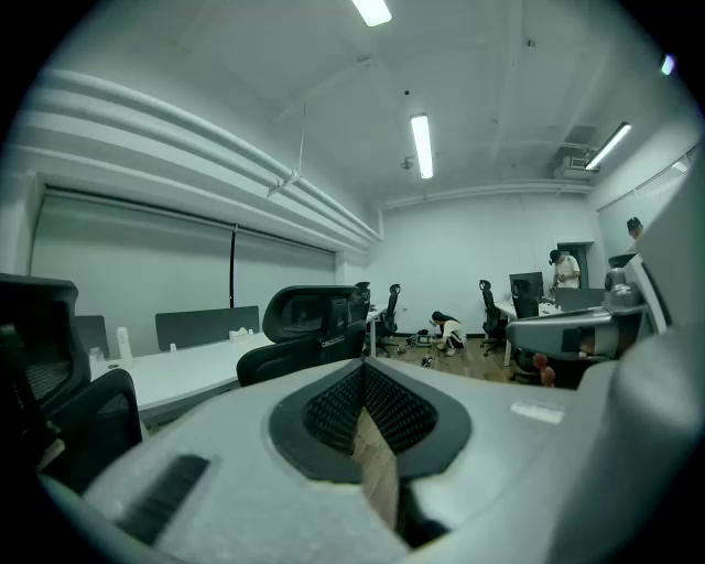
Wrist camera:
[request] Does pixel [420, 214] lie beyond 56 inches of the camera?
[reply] Yes
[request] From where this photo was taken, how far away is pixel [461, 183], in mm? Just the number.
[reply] 2492
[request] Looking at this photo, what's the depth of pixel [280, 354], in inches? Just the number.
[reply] 15.6
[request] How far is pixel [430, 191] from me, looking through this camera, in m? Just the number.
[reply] 2.807
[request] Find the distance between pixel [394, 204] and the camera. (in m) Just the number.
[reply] 3.010
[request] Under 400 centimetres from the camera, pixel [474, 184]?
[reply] Yes
